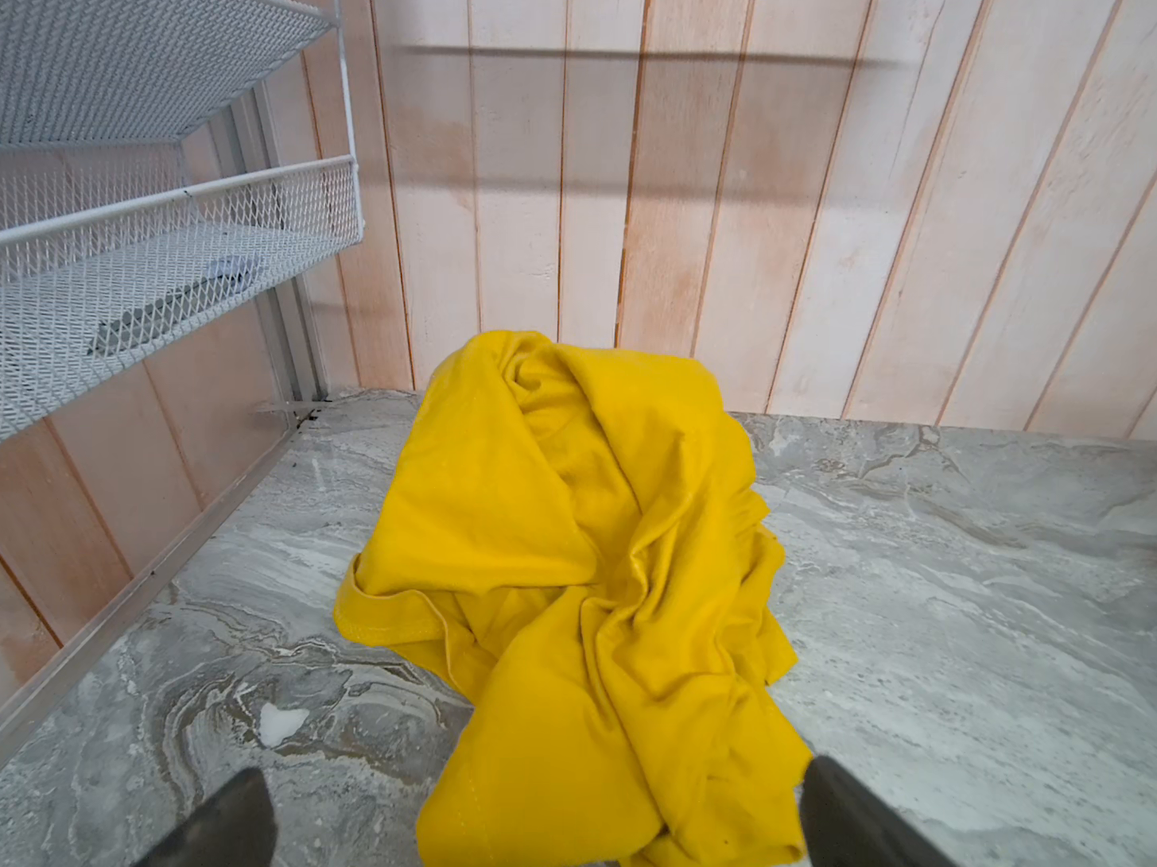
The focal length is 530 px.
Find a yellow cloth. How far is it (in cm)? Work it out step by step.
Location: (568, 562)
Opposite edges: (525, 333), (594, 861)
Apparent span = √((594 - 525)² + (861 - 333)²) = 532 px
Actual span ≈ 22.8 cm
Distance from the camera = focal length · actual span / apparent span = 530 · 22.8 / 532 = 22.7 cm
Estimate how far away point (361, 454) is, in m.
0.395
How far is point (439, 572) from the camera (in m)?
0.234
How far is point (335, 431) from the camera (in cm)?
42.2
